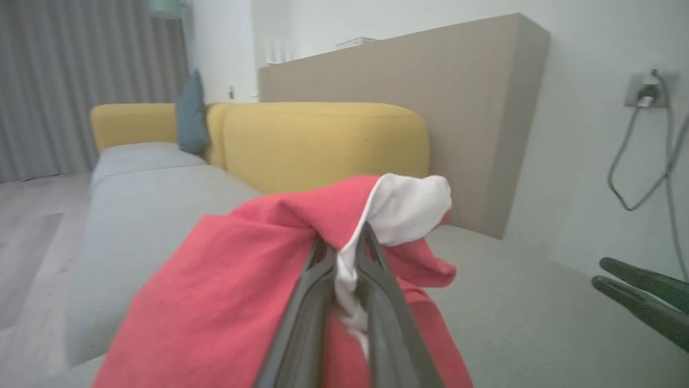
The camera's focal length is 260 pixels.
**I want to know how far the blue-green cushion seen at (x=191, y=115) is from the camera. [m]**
Roughly 1.58 meters from the viewpoint.

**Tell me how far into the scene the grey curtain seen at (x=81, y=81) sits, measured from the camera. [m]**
About 2.45 meters.

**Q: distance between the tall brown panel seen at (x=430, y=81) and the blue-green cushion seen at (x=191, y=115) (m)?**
My estimate is 1.45 meters.

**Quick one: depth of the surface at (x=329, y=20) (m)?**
The depth is 1.43 meters.

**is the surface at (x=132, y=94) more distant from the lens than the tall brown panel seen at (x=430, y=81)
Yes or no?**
Yes.

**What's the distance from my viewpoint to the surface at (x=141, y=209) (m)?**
Looks like 0.79 meters.

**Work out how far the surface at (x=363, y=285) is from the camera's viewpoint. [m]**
Depth: 0.08 meters.

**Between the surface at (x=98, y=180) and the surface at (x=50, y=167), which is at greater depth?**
The surface at (x=50, y=167) is further.

